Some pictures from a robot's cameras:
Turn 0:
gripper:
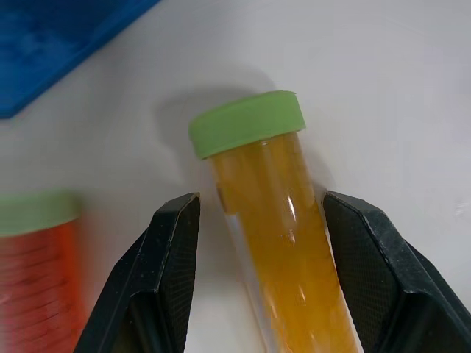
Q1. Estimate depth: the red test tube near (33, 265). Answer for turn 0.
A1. 10 cm

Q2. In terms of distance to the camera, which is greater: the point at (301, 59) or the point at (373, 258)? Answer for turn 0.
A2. the point at (301, 59)

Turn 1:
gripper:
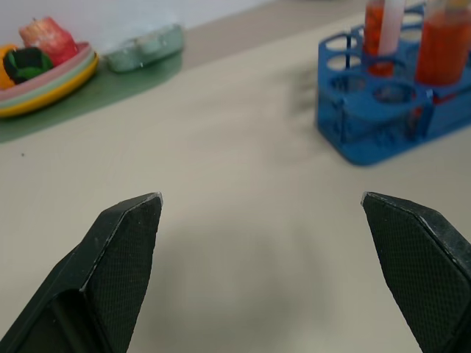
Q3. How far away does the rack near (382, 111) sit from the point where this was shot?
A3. 20 cm

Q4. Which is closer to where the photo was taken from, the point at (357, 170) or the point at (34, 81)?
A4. the point at (357, 170)

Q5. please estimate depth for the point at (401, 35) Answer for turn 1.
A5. 26 cm

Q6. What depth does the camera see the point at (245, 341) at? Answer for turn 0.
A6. 10 cm

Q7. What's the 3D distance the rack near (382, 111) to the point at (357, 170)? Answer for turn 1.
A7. 4 cm

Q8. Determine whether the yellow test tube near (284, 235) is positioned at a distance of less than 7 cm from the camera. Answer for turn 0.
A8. no

